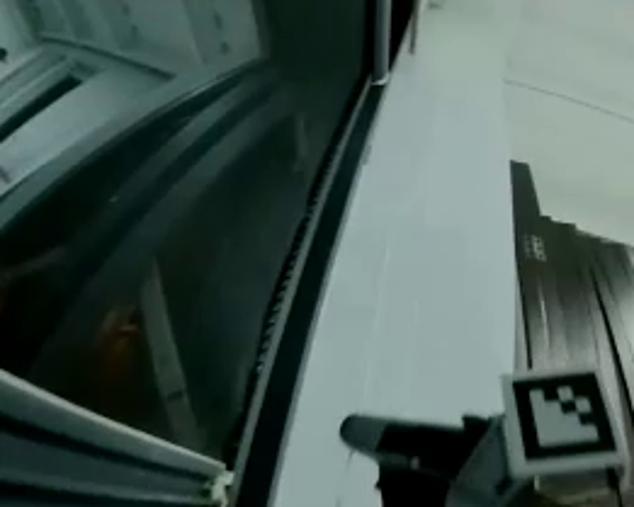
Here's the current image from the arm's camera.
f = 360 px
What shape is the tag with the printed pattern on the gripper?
Square
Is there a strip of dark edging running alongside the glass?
Yes, there is
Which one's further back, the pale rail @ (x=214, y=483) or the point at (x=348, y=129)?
the point at (x=348, y=129)
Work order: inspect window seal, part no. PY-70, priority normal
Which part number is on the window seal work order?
PY-70
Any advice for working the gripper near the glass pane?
Go slowly and avoid knocking it
